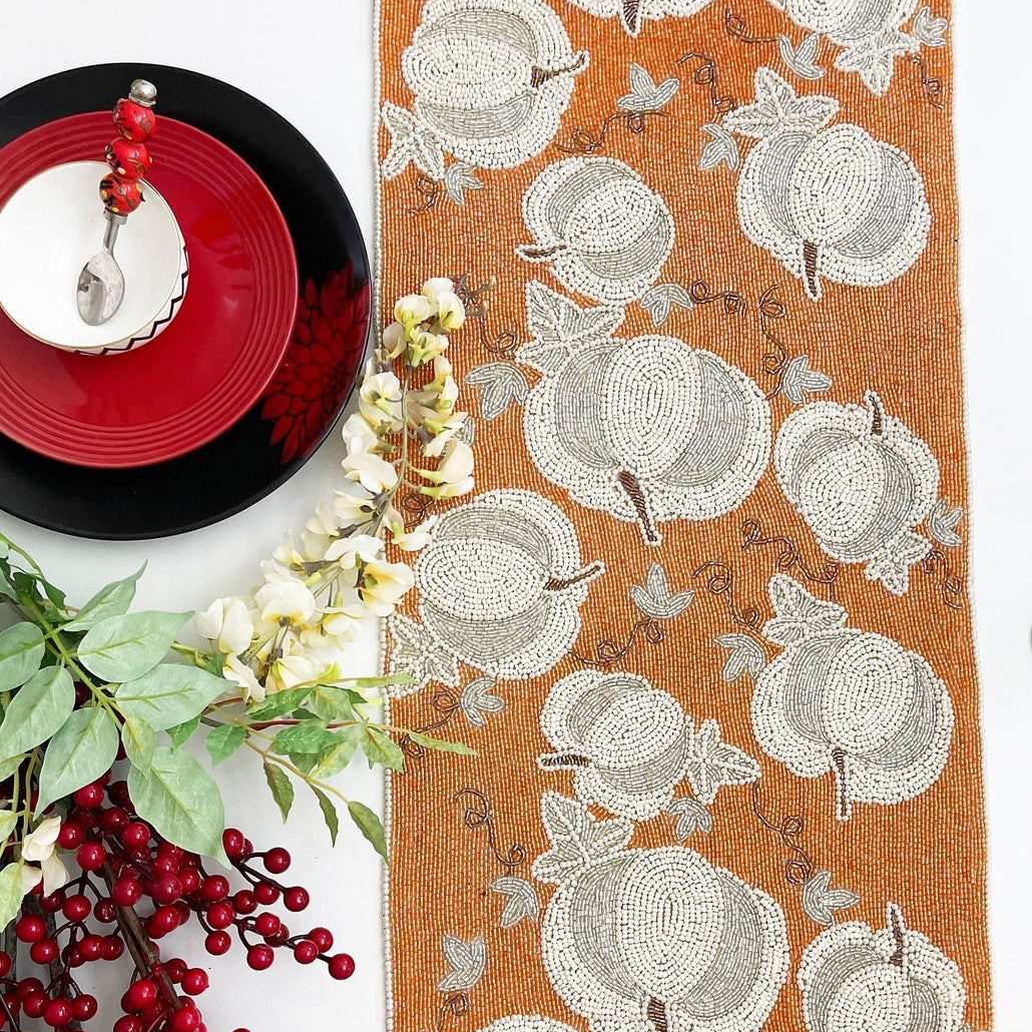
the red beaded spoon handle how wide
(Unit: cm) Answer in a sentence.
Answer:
It measures about 2.1 centimeters.
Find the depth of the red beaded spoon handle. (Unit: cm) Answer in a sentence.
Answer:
It's roughly 70.7 centimeters from the lens.
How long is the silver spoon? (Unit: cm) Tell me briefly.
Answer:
around 13.7 centimeters
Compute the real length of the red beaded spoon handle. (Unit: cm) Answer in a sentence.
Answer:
It comes to about 7.0 centimeters.
